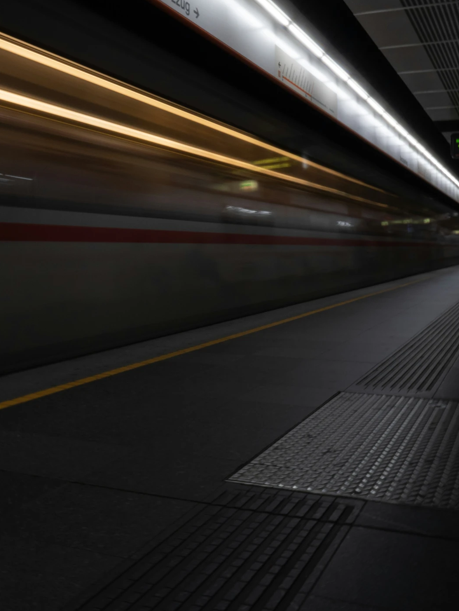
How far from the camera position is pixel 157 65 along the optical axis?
239 inches

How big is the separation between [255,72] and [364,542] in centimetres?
686

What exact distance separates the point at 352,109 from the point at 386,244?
4.16 m

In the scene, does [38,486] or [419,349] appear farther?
[419,349]

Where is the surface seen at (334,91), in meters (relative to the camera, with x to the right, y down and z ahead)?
(1.83, -3.74, 11.02)

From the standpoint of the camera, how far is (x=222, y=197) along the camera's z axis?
292 inches

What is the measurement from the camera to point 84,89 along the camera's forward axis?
5.14 meters

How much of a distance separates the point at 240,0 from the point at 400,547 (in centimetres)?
700

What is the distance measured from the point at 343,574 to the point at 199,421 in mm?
1631

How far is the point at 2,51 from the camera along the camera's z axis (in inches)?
171

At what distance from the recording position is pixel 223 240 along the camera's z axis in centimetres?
742

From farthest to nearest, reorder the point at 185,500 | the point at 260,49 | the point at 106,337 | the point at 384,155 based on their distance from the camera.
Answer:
the point at 384,155, the point at 260,49, the point at 106,337, the point at 185,500

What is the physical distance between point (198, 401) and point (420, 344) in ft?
9.48

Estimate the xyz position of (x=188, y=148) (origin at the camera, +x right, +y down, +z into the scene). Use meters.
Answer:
(-0.43, -1.64, 6.67)

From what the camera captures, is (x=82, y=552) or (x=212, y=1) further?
(x=212, y=1)

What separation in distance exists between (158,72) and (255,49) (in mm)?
2309

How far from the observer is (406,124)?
16473 mm

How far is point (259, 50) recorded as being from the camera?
8038mm

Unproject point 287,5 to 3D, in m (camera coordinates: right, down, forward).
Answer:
(0.77, -4.05, 8.41)

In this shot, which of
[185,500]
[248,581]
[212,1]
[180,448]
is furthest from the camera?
[212,1]

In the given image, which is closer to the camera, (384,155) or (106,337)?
(106,337)

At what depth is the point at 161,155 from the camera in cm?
615

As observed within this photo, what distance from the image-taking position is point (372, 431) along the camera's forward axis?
3367 mm
